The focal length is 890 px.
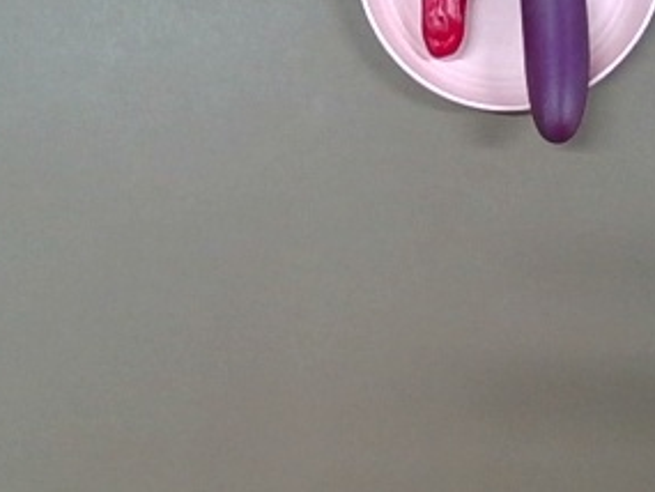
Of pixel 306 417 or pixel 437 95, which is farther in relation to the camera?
pixel 306 417

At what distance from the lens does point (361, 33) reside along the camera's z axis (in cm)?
60.9

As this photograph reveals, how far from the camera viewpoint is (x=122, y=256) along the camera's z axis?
64.6 cm

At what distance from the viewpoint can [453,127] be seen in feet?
2.006

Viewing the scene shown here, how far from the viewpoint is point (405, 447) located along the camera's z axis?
64.7cm

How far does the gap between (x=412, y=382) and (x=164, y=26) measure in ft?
0.992

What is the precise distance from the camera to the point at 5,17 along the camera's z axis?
630 mm

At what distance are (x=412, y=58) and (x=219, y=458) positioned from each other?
32.0 cm

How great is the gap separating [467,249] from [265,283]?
145 millimetres

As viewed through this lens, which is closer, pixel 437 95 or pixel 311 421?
pixel 437 95

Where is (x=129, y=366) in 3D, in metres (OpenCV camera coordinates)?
(-0.143, 0.089, 0.658)

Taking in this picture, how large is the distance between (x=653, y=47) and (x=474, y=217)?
165mm

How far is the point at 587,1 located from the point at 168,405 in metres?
0.407

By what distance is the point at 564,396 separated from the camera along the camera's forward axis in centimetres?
63.0

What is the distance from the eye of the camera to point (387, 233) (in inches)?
24.64

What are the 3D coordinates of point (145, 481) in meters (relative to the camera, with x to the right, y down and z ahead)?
(-0.135, 0.177, 0.670)

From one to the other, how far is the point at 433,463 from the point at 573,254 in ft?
0.602

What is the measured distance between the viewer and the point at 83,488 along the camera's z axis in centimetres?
67.5

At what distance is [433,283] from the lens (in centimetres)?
62.8

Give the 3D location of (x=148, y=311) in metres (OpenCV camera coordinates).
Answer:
(-0.128, 0.048, 0.650)
